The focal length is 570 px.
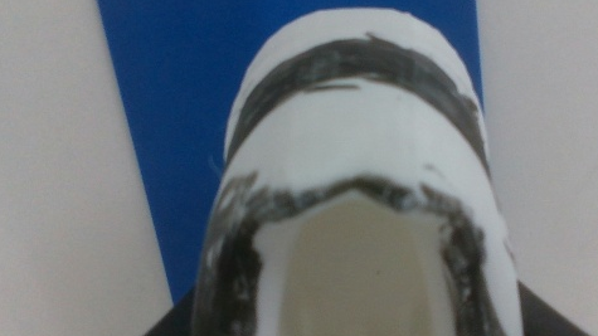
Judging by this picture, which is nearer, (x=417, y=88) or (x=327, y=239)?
(x=327, y=239)

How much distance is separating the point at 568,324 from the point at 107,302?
0.15m

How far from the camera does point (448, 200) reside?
0.533 feet

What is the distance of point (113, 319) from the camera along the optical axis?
0.656 feet

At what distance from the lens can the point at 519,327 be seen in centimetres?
9.1

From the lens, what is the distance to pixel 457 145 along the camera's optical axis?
0.526ft

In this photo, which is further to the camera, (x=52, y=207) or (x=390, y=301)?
(x=52, y=207)

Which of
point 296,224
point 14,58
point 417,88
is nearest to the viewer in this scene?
point 296,224

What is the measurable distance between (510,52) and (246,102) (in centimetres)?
8.1

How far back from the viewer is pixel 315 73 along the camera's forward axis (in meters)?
0.12

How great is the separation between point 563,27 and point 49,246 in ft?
0.58

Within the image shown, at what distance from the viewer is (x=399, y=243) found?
8.6 centimetres

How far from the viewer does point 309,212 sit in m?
0.08

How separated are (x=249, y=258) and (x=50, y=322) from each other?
15.0 centimetres

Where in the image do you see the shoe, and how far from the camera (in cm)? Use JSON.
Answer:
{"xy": [360, 237], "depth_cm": 8.6}

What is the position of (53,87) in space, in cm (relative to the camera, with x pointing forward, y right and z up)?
(18.6, -7.7, 2.5)

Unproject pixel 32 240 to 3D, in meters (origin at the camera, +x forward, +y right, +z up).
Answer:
(0.198, -0.089, -0.025)

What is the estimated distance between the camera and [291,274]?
8.6cm
